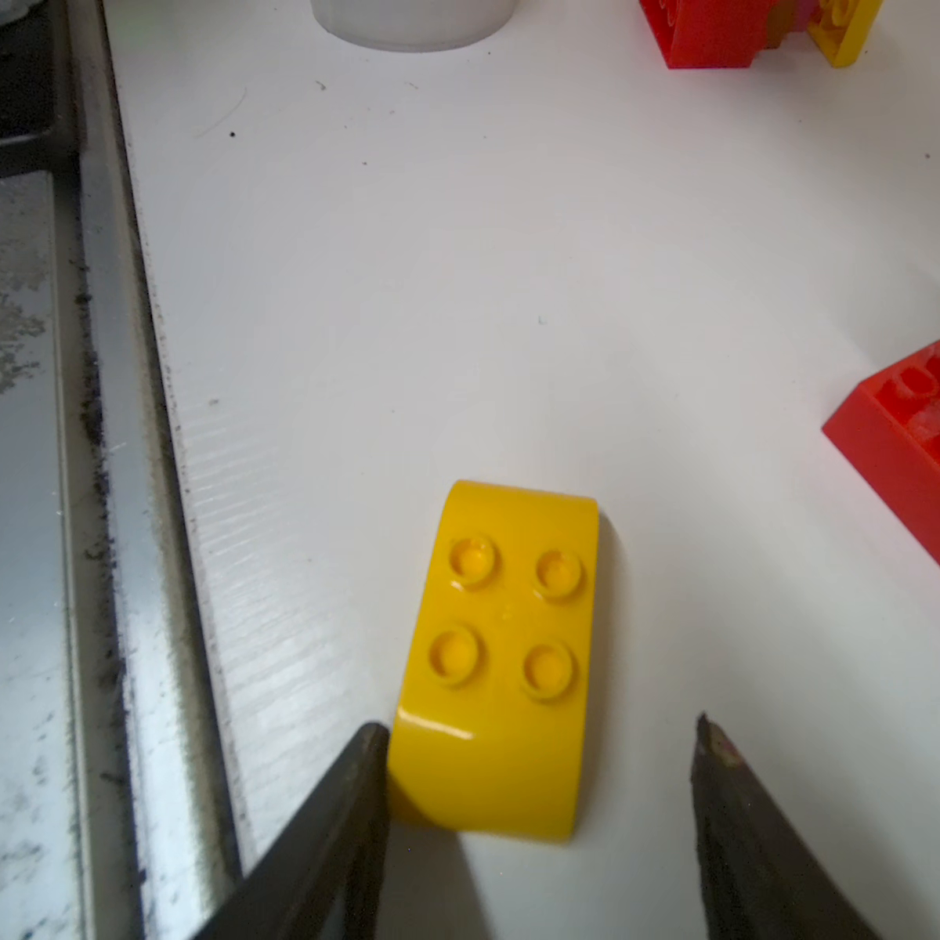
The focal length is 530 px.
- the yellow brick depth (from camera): 9 centimeters
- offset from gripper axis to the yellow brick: 1 centimeter to the left; 2 centimeters up
